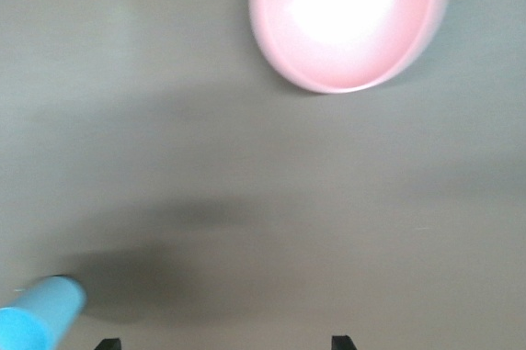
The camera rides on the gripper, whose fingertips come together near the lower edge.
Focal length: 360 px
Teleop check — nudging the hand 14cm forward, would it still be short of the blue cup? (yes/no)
yes
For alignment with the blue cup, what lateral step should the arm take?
left 25.7cm
